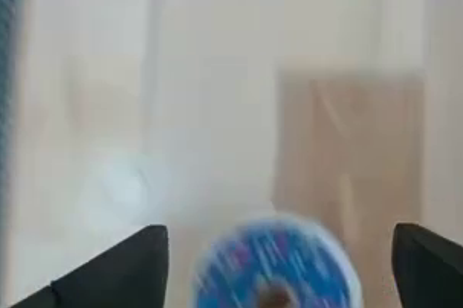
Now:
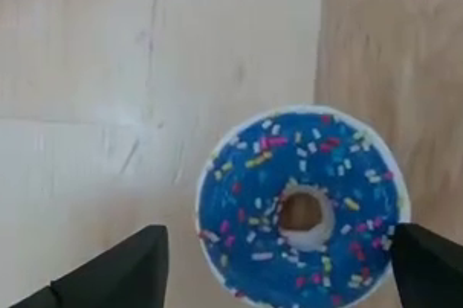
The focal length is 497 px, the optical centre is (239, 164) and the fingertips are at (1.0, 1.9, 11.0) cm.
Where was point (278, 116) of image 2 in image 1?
[247, 223]
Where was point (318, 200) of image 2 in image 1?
[285, 289]
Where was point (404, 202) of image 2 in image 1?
[355, 289]
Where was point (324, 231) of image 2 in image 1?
out of view
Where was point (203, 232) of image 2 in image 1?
out of view
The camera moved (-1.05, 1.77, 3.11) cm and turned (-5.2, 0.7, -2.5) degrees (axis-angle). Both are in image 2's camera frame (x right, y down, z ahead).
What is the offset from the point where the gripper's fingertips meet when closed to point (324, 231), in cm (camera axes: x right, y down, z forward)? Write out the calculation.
Match in image 1: out of view, so can't triangulate
Depth by eye: about 11.3 cm
Right of the camera = (x - centre x) * depth / focal length = (324 - 239) * 11.3 / 497 = 1.9 cm
Down from the camera = (y - centre y) * depth / focal length = (231 - 164) * 11.3 / 497 = 1.5 cm
From the fingertips = (right, down, depth) - fingertips = (1.9, 1.5, 11.3) - (1.0, 1.9, 11.0) = (0.9, -0.4, 0.3) cm
Is that point where the fingertips would close? yes
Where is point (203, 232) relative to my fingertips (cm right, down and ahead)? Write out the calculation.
Match in image 1: out of view, so can't triangulate
Depth by eye: about 11.3 cm
Right of the camera = (x - centre x) * depth / focal length = (203 - 239) * 11.3 / 497 = -0.8 cm
Down from the camera = (y - centre y) * depth / focal length = (232 - 164) * 11.3 / 497 = 1.5 cm
From the fingertips = (right, down, depth) - fingertips = (-0.8, 1.5, 11.3) - (1.0, 1.9, 11.0) = (-1.8, -0.4, 0.3) cm
Is that point where the fingertips would close? yes
